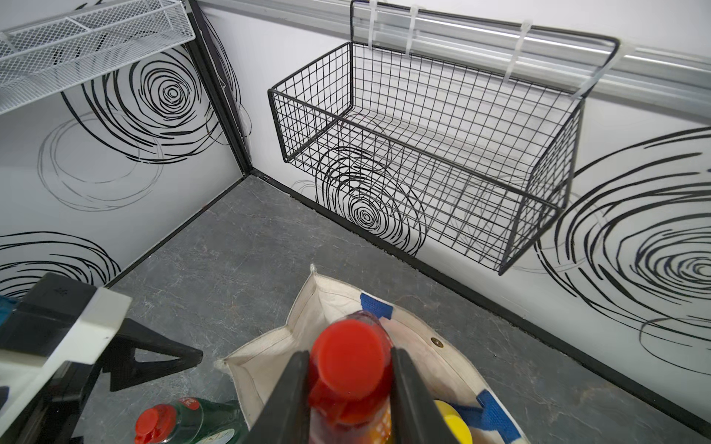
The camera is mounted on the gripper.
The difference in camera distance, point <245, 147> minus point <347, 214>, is 0.10 meters.
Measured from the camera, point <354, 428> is 0.08 meters away.
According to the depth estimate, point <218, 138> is 0.70 meters from the camera.
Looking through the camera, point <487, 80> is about 0.28 meters away.
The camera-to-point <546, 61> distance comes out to 0.23 meters.
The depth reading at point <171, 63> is 0.54 meters.
